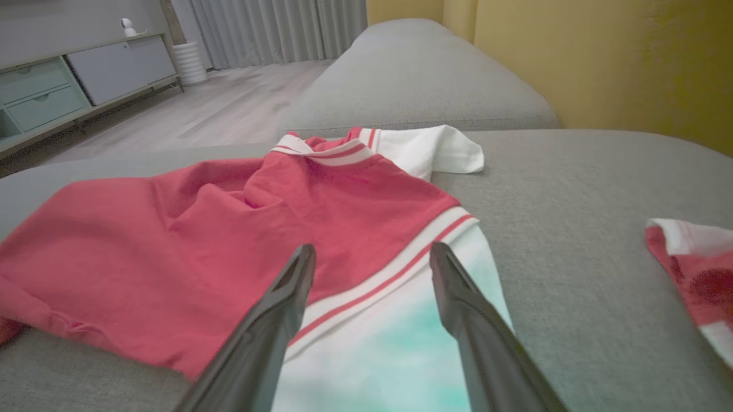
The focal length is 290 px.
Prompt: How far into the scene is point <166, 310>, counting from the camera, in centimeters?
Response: 14.8 cm

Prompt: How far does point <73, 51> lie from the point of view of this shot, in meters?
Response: 1.729 m

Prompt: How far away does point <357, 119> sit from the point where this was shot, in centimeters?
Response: 53.8 cm

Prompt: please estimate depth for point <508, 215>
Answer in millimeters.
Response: 202 mm

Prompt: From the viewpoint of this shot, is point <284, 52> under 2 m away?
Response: nope

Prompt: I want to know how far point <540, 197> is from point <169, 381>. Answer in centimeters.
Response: 26.0 cm

